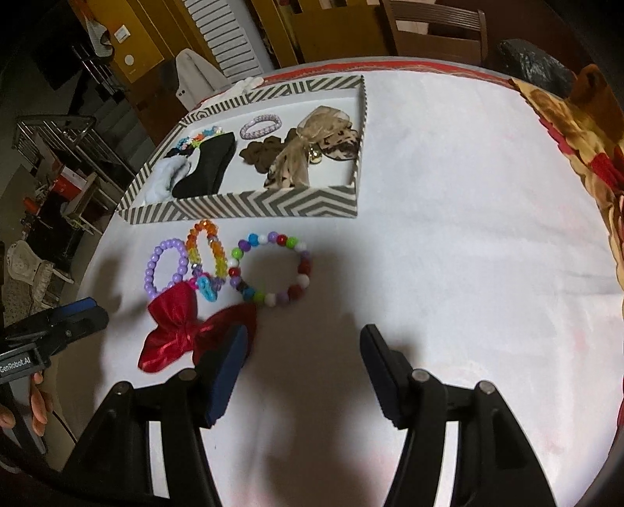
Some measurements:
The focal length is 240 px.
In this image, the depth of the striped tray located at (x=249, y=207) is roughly 19.9 cm.
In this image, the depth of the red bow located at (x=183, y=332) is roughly 16.1 cm.
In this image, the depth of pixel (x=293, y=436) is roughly 12.7 cm.
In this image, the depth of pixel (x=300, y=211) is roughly 19.2 cm.
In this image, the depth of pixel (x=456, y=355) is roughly 12.1 cm.
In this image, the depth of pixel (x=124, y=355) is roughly 19.4 cm.
